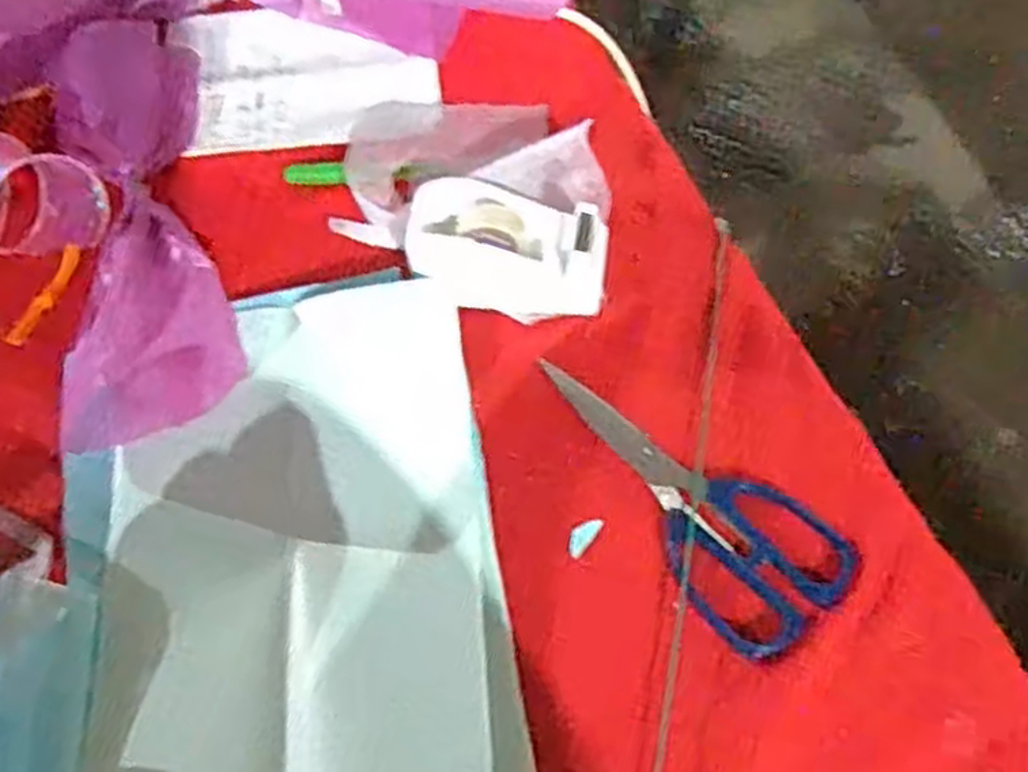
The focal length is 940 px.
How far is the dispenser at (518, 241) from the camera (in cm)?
48.4
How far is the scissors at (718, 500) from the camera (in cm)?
45.0
